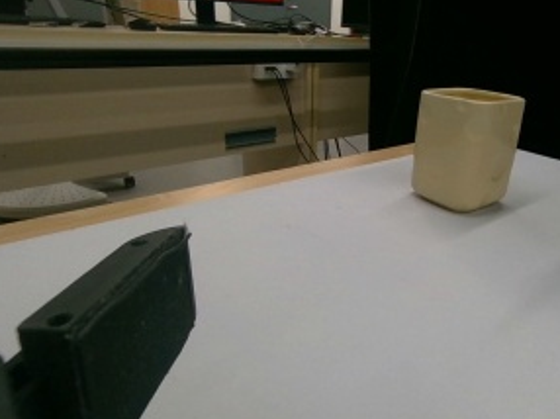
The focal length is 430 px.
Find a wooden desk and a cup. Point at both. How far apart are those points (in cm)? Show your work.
Wooden desk: at (122, 100), depth: about 127.0 cm
Cup: at (465, 147), depth: about 39.2 cm
Offset across the image: about 82.7 cm
Depth offset = 127.0 - 39.2 = 87.8 cm
Straight-line distance = sqrt(offset across the image^2 + depth offset^2) = sqrt(82.7^2 + 87.8^2) = 120.6 cm
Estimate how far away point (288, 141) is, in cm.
169.6
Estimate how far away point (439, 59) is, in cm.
117.1
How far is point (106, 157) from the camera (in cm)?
130.9
